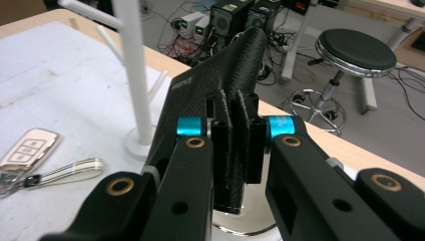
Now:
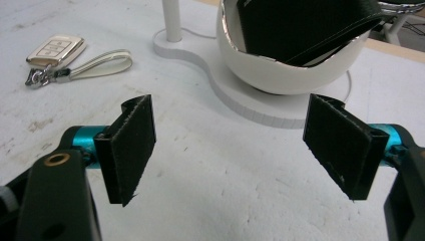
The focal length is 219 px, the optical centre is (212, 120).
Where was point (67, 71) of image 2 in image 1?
[37, 179]
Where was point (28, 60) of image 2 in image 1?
[1, 166]
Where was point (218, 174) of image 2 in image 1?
out of view
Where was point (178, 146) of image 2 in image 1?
out of view
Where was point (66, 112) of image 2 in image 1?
[31, 231]
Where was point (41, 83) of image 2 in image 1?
[10, 192]
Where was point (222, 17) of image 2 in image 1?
hidden
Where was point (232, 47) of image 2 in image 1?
hidden
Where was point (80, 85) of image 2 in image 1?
[50, 194]
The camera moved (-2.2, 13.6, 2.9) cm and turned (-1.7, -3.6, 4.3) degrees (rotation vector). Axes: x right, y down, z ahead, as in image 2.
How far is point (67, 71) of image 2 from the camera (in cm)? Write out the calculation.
Match in image 1: (37, 179)
Lens distortion: small
Corrected for the turn = (37, 179) rotated by (1.7, 3.6, -4.3) degrees = (64, 181)
Shift in y = 181 - 71 = 110 px
Pixels from centre = 181 - 120 = 61 px
Depth = (focal length * move down - pixels from centre * move ahead) / shift = (219 * 13.6 - 61 * 2.9) / 110 = (2978.4 - 176.9) / 110 = 2801.5 / 110 = 25.5 cm
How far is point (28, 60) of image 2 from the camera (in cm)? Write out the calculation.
Match in image 1: (1, 166)
Lens distortion: small
Corrected for the turn = (1, 166) rotated by (1.7, 3.6, -4.3) degrees = (31, 171)
Shift in y = 171 - 60 = 111 px
Pixels from centre = 171 - 120 = 51 px
Depth = (focal length * move down - pixels from centre * move ahead) / shift = (219 * 13.6 - 51 * 2.9) / 111 = (2978.4 - 147.9) / 111 = 2830.5 / 111 = 25.5 cm
